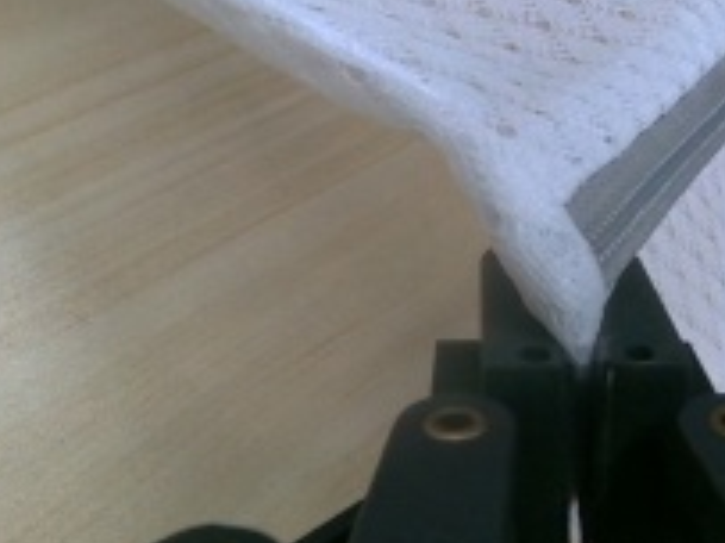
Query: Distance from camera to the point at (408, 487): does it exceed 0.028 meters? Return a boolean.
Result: True
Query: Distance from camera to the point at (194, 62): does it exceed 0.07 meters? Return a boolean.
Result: True
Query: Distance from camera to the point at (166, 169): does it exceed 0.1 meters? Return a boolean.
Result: True
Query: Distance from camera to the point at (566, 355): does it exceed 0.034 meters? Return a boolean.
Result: True
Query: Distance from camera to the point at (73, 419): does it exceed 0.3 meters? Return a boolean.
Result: False
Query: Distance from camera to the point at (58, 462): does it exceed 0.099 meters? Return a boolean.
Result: True
